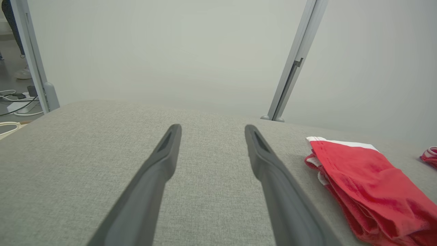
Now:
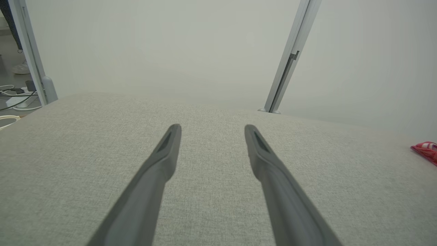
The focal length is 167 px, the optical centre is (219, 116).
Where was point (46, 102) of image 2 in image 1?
[47, 108]
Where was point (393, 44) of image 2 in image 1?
[397, 51]
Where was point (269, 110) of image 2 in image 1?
[273, 117]
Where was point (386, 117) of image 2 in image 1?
[391, 124]
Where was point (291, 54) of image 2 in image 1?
[295, 61]
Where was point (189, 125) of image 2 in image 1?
[194, 136]
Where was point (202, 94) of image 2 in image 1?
[205, 101]
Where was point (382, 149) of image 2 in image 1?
[391, 159]
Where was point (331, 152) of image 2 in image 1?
hidden
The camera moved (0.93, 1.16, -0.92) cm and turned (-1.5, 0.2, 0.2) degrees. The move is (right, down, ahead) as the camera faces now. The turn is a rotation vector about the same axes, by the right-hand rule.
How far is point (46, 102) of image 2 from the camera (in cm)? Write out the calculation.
Same point in image 1: (47, 108)
Lens distortion: too large to triangulate
Depth by eye ≈ 76.6 cm
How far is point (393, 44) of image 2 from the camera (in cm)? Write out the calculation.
Same point in image 1: (397, 51)
Lens distortion: too large to triangulate
Depth by eye ≈ 61.4 cm
